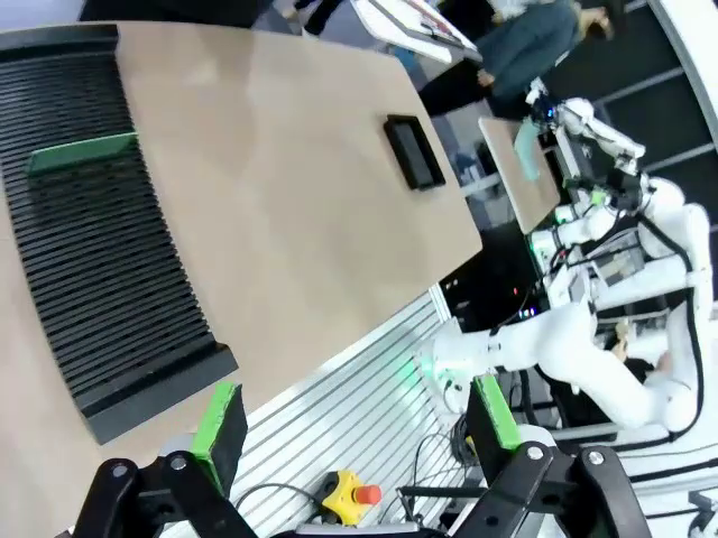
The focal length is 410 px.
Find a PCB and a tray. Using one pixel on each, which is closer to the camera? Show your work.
PCB: pixel (82, 152), depth ≈ 34.5 cm
Tray: pixel (414, 151), depth ≈ 92.9 cm
Depths: 34.5 < 92.9
Closer: PCB
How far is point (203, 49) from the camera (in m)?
0.56
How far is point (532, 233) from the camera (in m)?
1.90
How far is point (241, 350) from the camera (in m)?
0.49
